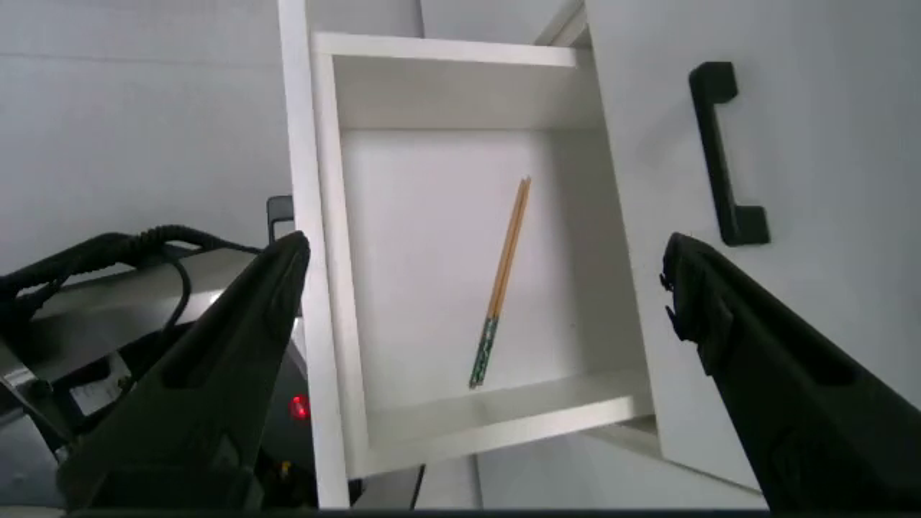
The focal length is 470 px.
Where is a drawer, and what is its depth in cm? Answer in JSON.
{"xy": [449, 117], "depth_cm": 47.8}
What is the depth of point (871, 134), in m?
0.18
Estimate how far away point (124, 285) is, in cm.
53.3
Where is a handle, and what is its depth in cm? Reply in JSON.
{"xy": [714, 88], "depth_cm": 23.9}
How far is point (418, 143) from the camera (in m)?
0.50
